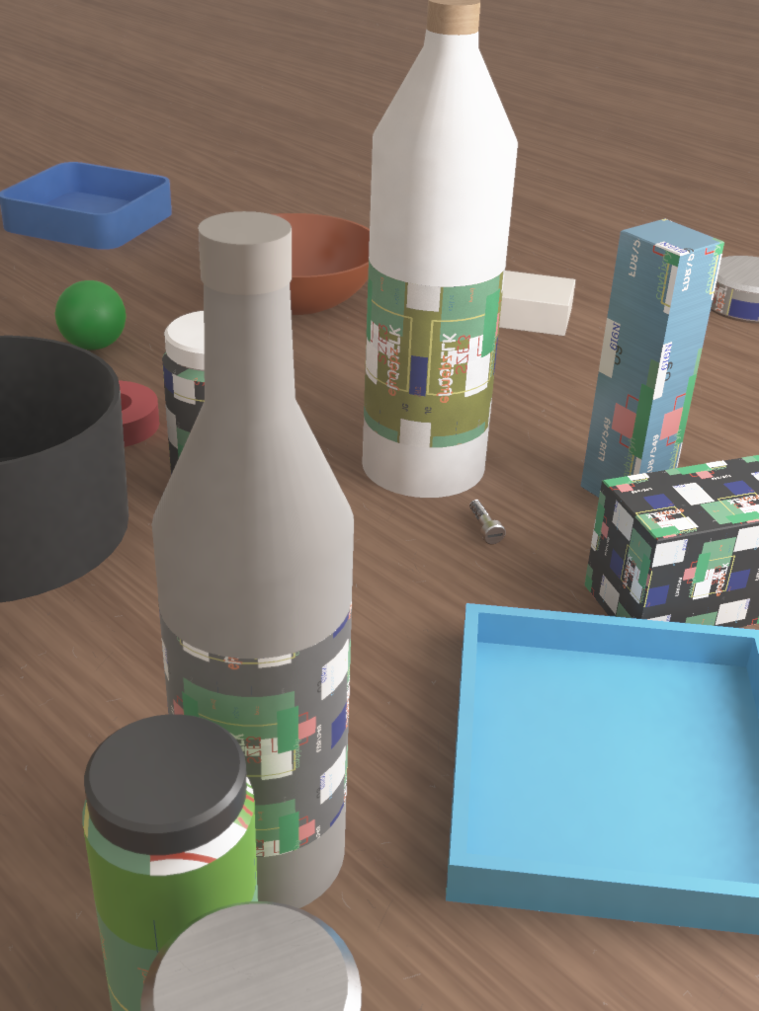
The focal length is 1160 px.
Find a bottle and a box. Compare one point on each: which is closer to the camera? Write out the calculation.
Bottle: pixel (261, 566), depth ≈ 40.7 cm
Box: pixel (650, 349), depth ≈ 72.2 cm
Comparison: 40.7 < 72.2
Closer to the camera: bottle
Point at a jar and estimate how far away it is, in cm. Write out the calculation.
Position in the image: (164, 838)
Edge pixels: (90, 872), (255, 846)
Span in pixels = √((255 − 90)² + (872 − 846)²) = 167 px
Physical span ≈ 5.8 cm
Distance from the camera = focal length × physical span / span in pixels = 1160 × 5.8 / 167 = 40.3 cm
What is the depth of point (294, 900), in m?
0.51
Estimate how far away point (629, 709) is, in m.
0.62
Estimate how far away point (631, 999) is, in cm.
48.3
